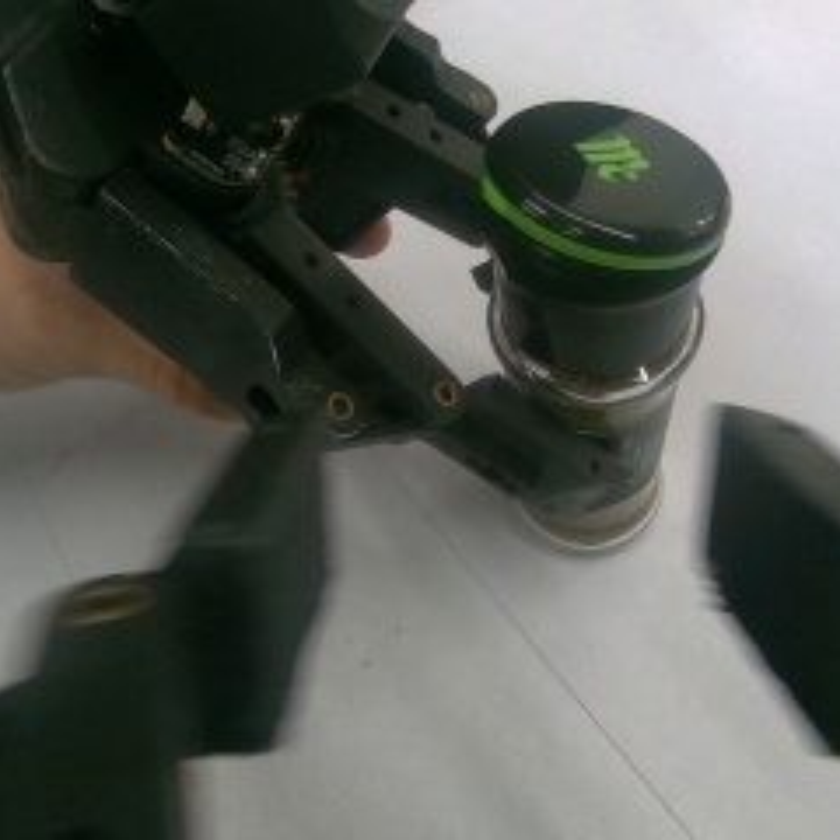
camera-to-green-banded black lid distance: 12 cm
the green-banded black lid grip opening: 4 cm
